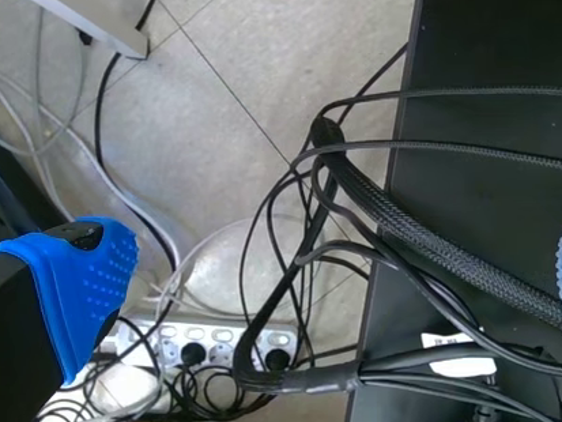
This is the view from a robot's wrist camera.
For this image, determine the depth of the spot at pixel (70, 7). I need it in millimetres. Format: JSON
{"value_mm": 569}

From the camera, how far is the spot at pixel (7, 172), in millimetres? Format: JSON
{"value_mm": 784}

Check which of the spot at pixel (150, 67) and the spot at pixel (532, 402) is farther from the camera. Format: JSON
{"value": "spot at pixel (150, 67)"}

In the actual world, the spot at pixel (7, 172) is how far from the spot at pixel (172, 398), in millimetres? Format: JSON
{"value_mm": 418}

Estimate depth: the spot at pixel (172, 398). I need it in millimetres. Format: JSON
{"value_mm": 839}

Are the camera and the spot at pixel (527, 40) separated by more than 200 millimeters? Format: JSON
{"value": true}

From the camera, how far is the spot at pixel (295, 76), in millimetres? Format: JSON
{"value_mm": 800}

